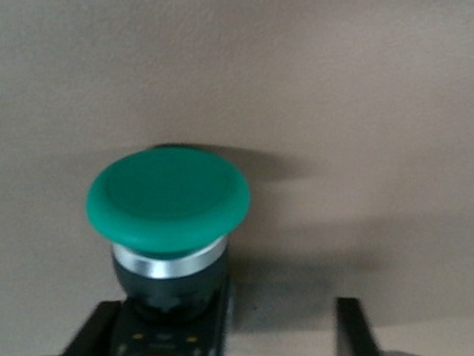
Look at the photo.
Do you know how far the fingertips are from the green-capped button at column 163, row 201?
6.7 cm

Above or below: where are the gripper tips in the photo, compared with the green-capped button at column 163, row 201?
below

